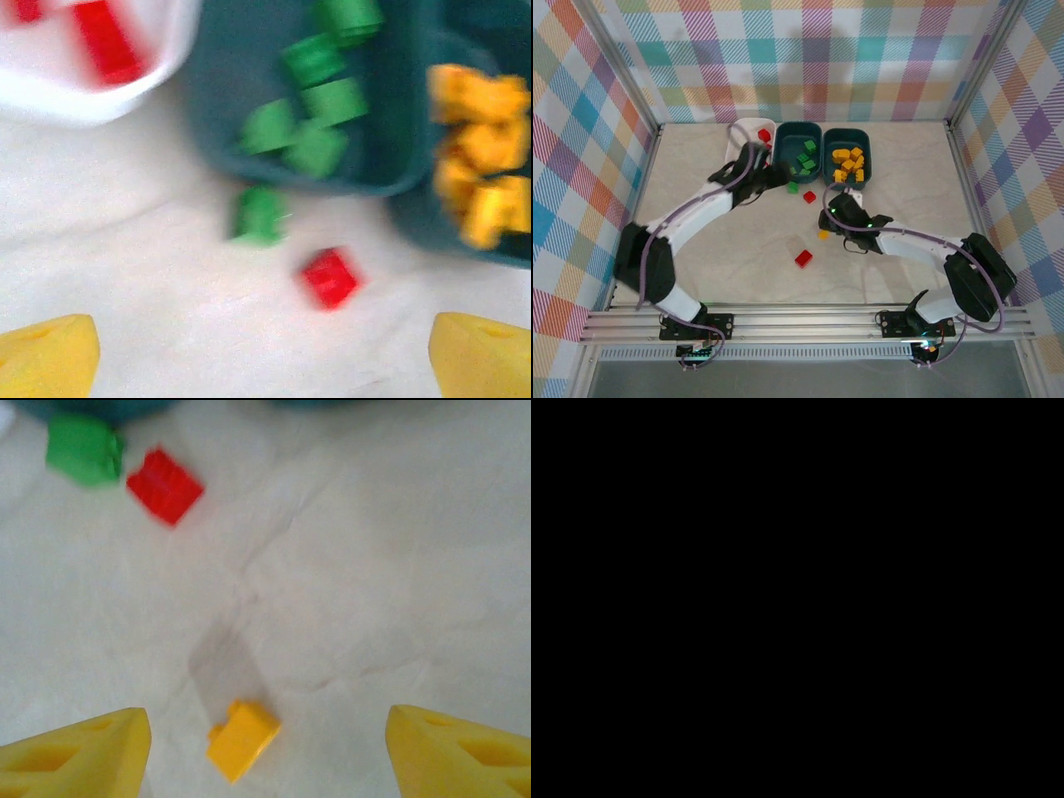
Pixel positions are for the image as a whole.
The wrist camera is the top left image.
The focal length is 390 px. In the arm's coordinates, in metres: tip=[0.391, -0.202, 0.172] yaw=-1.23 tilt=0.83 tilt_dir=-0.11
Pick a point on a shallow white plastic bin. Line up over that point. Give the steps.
Shallow white plastic bin: pixel (66, 106)
Going straight down, the gripper lands at: (150, 312)
Offset right in the image ≈ -0.055 m
Offset up in the image ≈ 0.103 m
Image right, in the arm's axes = (cos(yaw), sin(yaw)) = (cos(-1.23), sin(-1.23)) = (0.334, -0.942)
Image up, in the arm's axes = (-sin(yaw), cos(yaw)) = (0.942, 0.334)
Move = offset right × image right + offset up × image up = -0.055 × (0.334, -0.942) + 0.103 × (0.942, 0.334) = (0.079, 0.086) m
Goal = tip + move = (0.391, -0.202) + (0.079, 0.086) = (0.470, -0.116) m
Length of the move = √(0.079² + 0.086²) = 0.117 m
Lined up to begin with (within 0.02 m)? 0.117 ≥ 0.02, so no
